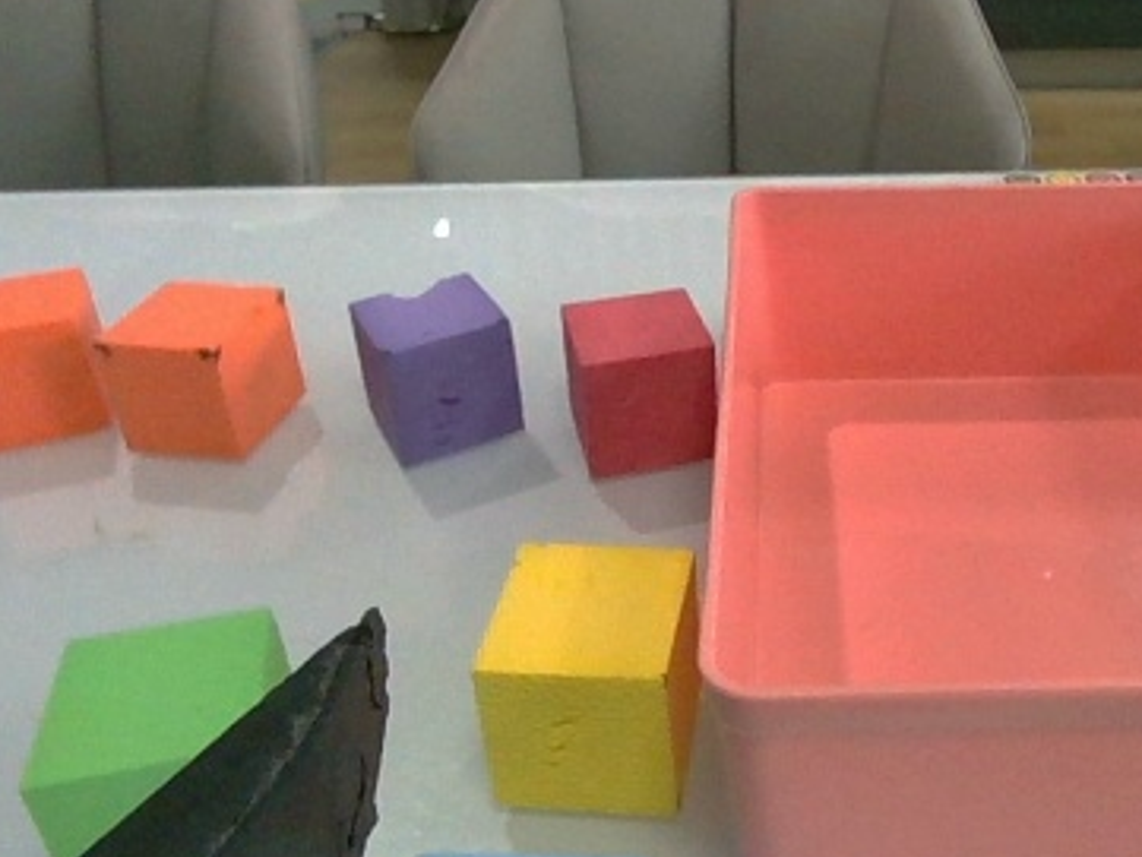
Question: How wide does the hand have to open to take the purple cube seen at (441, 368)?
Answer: 68mm

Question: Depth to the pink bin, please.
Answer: 534mm

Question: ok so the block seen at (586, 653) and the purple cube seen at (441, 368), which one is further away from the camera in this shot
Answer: the purple cube

